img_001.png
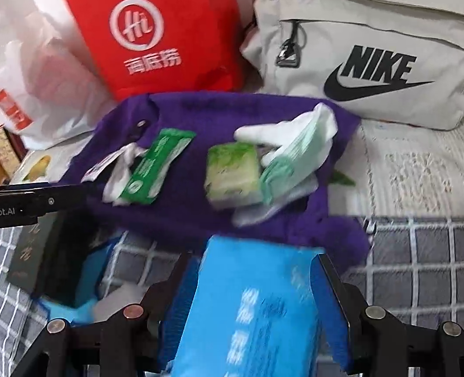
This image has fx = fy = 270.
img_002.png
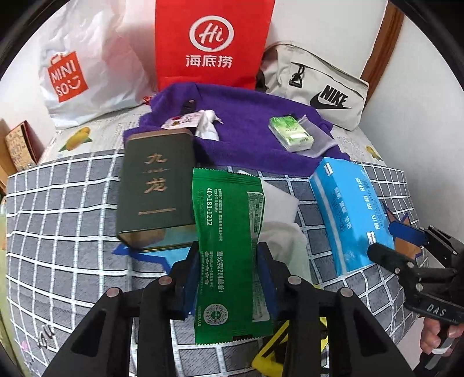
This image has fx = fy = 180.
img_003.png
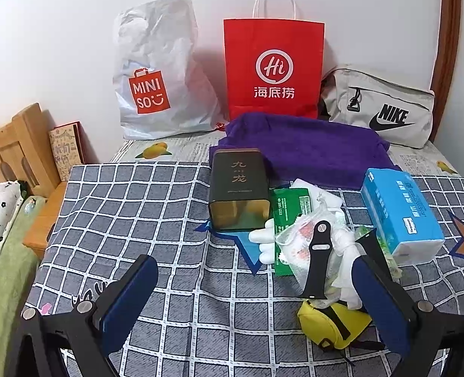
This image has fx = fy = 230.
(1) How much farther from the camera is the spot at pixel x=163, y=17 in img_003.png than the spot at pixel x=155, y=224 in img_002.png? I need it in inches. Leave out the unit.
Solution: 8.6
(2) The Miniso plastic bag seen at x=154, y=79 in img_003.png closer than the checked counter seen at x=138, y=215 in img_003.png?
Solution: No
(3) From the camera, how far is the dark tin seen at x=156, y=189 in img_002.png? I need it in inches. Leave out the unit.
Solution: 5.7
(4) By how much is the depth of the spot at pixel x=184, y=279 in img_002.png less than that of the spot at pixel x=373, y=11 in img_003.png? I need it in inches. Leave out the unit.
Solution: 13.9
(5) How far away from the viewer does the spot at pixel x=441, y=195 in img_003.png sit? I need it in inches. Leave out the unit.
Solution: 13.1
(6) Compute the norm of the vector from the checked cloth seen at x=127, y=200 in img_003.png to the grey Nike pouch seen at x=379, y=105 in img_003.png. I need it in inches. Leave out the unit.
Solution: 23.7
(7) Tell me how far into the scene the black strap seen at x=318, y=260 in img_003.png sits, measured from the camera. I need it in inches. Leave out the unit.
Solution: 9.1
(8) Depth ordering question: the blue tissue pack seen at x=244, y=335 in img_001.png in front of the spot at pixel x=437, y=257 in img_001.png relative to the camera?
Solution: Yes
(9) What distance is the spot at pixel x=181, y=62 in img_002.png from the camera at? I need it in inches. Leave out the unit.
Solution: 10.9
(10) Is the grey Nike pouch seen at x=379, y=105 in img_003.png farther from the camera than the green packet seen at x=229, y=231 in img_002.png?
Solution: Yes
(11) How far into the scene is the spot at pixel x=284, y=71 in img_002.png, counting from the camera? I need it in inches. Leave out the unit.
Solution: 12.9
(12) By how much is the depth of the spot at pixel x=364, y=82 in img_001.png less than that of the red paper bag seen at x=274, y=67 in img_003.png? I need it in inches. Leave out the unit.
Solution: 7.7
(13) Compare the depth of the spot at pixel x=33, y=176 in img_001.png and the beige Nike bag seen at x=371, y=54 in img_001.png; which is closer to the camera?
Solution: beige Nike bag seen at x=371, y=54 in img_001.png
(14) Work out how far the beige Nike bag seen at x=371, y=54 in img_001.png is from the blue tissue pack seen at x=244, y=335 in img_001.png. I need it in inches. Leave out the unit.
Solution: 12.4
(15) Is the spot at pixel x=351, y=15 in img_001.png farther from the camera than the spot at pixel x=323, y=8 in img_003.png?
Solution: No
